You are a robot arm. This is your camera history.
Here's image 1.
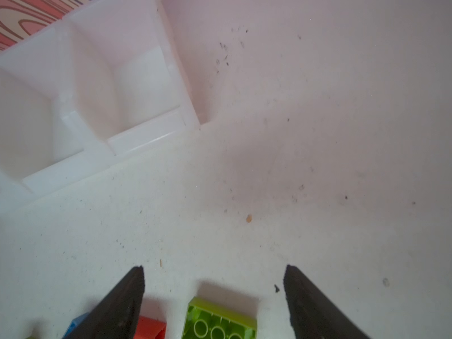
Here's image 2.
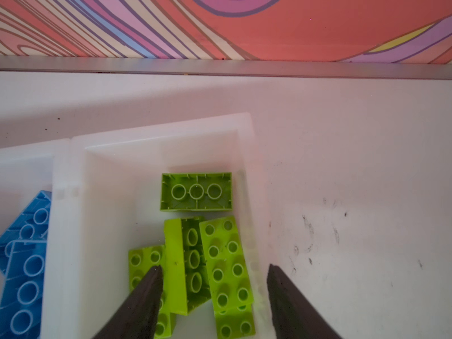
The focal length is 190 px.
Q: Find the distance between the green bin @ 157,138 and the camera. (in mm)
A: 121
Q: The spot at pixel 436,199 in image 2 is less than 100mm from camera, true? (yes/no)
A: no
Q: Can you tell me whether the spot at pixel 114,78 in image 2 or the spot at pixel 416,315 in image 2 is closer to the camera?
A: spot at pixel 416,315 in image 2
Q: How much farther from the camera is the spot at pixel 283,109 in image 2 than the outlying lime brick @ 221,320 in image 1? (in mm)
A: 44
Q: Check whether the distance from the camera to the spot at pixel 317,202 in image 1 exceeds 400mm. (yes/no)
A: no
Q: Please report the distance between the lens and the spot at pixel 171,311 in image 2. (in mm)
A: 138
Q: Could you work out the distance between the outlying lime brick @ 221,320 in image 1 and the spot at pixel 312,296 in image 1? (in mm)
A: 138
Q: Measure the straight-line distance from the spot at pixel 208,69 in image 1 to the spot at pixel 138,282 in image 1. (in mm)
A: 257
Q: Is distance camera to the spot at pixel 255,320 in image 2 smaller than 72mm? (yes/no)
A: no
